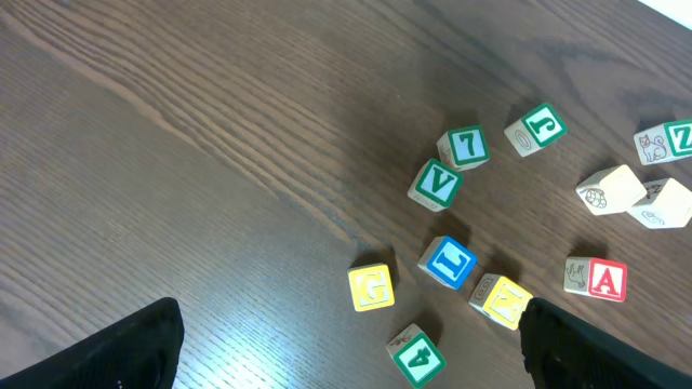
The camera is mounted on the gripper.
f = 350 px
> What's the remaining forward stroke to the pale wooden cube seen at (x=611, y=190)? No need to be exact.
7 in
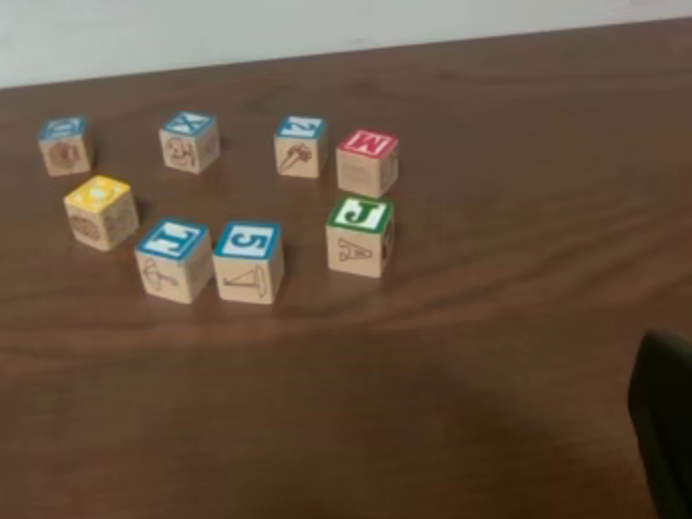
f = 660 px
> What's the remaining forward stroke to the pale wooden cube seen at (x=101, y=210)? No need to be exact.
10 in
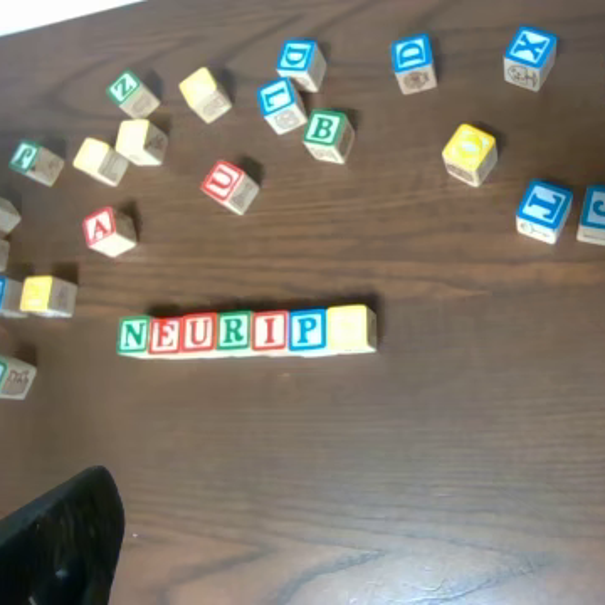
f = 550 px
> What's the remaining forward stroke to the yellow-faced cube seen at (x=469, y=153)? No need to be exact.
13 in
